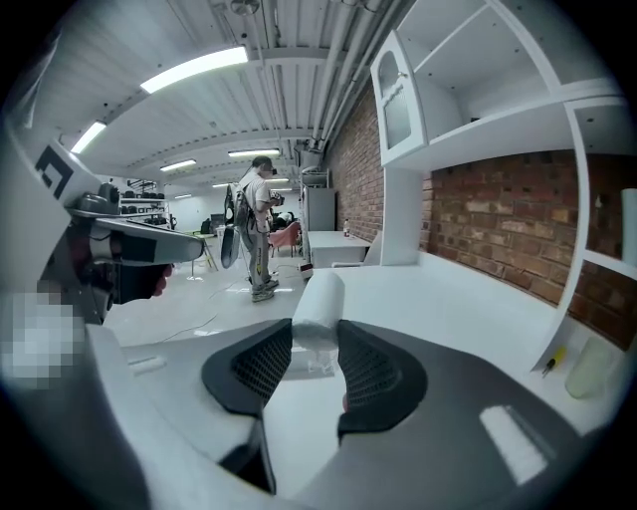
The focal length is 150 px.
Input: Range to the short white roll (metres)? Reply in plain English.
Output: About 0.11 meters from the camera.
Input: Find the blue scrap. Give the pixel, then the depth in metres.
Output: I don't see a blue scrap.
Input: What's the range from the camera to the spot at column 286, row 183 (metres)? Reply in plain English.
Output: It's about 4.37 meters away.
